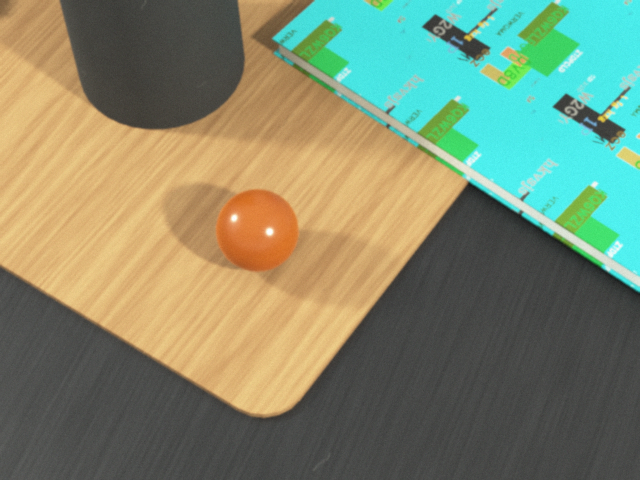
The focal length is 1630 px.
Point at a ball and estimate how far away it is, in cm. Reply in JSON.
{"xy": [257, 230], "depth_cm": 58.9}
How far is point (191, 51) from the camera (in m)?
0.621
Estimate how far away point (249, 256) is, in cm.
59.3
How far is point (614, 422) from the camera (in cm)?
57.5
